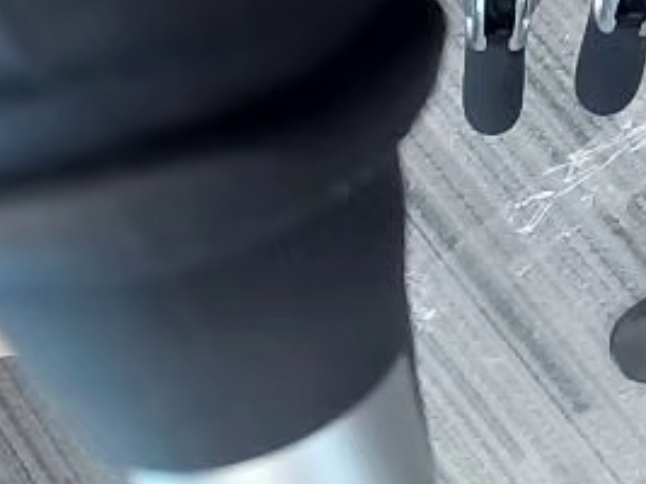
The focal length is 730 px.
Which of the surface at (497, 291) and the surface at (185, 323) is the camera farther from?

surface at (497, 291)

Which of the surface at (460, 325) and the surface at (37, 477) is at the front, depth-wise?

surface at (460, 325)

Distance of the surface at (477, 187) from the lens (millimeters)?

599

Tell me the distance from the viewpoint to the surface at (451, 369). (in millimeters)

611

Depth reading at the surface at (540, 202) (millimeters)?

577

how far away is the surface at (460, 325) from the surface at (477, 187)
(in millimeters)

117

